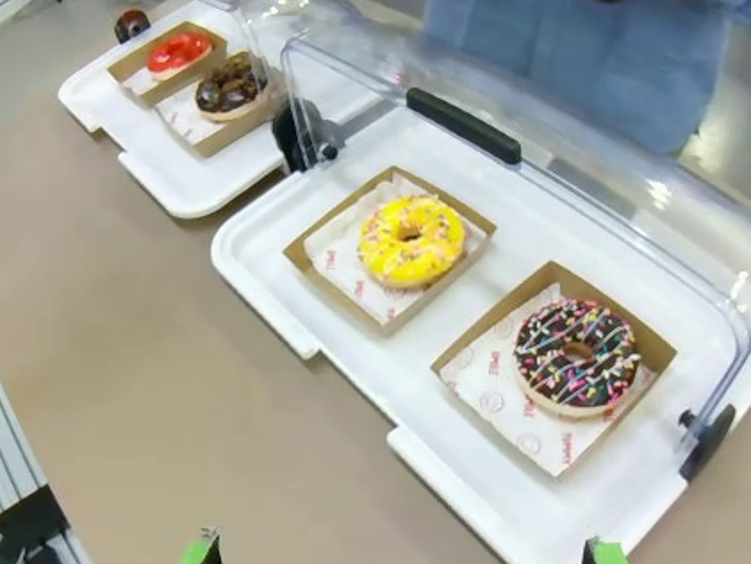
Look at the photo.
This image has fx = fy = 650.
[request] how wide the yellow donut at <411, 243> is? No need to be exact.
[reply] 4 in, roughly.
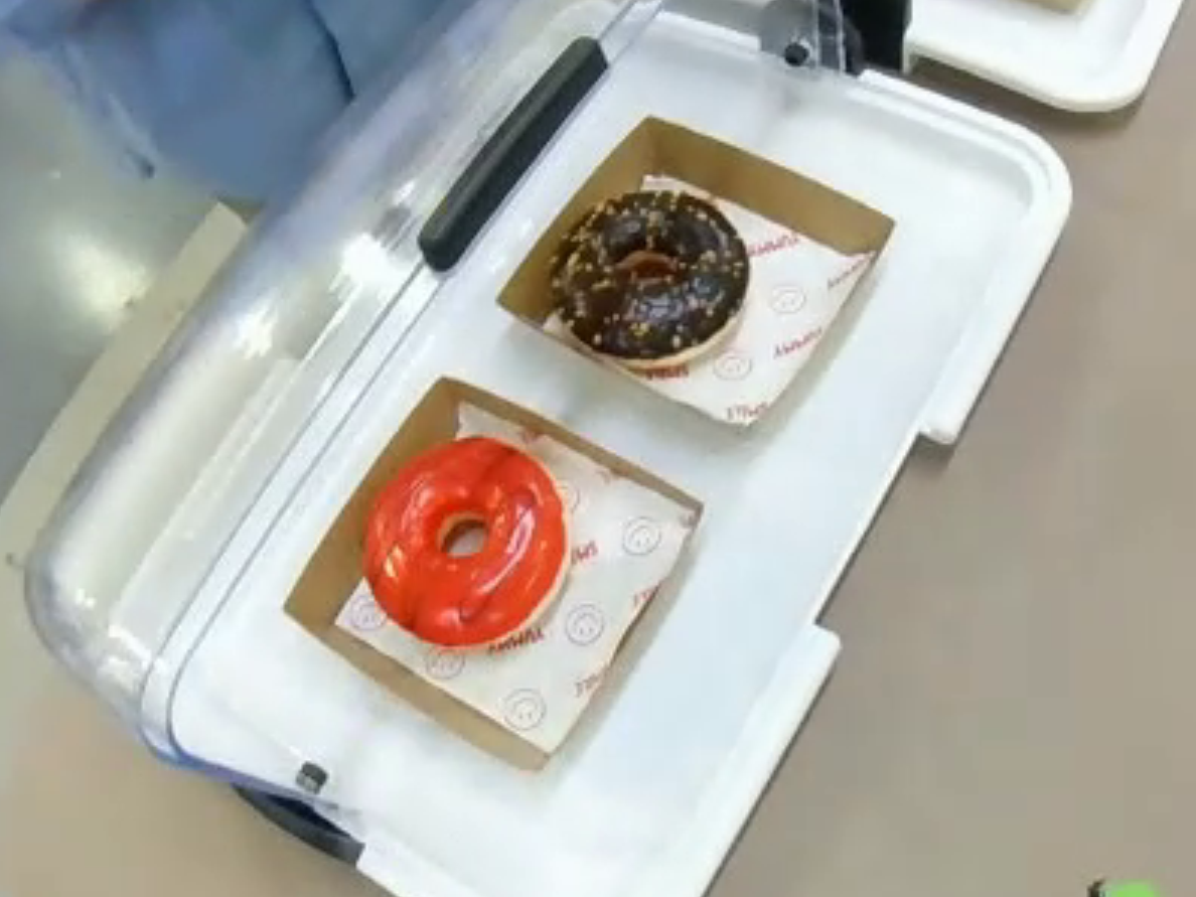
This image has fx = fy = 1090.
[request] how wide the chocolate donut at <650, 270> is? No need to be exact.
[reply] 4 in, roughly.
